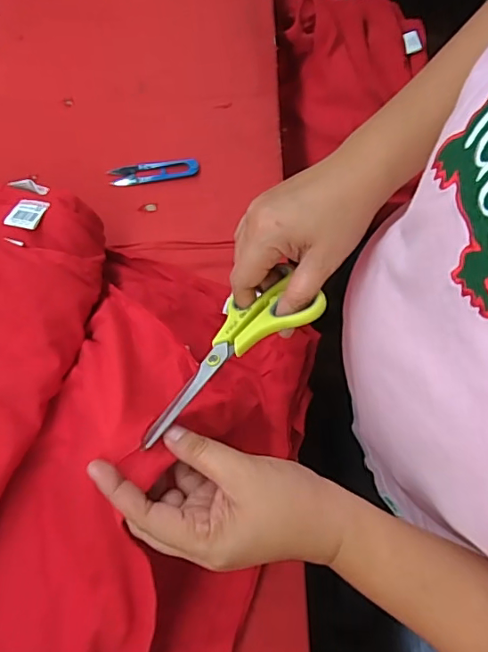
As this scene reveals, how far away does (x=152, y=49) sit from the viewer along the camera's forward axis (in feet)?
1.97

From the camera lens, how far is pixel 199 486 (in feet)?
1.18

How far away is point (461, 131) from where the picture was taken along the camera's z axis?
10.39 inches

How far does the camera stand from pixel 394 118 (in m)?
0.37

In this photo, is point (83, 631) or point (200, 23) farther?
point (200, 23)

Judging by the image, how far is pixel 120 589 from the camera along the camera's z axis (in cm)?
42.7

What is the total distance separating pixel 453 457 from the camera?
0.948 ft

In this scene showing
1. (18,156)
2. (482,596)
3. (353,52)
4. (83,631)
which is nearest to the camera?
(482,596)

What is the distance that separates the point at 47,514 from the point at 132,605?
0.10 metres

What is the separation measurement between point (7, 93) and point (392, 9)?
1.906 feet

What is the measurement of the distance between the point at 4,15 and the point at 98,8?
0.12 metres

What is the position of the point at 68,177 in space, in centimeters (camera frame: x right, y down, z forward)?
(-20.8, -17.6, 55.5)

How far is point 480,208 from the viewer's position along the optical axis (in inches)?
9.77

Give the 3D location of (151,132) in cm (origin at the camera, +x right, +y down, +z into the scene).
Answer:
(-11.4, -23.5, 57.8)

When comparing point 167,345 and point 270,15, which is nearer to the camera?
point 167,345

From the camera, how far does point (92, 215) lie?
47.2cm

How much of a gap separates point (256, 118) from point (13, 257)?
34.3cm

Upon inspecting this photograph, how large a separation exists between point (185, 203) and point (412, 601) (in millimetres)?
426

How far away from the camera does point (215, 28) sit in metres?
0.62

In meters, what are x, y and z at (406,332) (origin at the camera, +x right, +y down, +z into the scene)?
(0.099, 0.002, 0.332)

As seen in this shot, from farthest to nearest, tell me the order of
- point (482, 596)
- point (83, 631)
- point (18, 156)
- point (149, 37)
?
point (149, 37)
point (18, 156)
point (83, 631)
point (482, 596)

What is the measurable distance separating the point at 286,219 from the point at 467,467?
0.19m

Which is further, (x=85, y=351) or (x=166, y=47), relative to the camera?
(x=166, y=47)
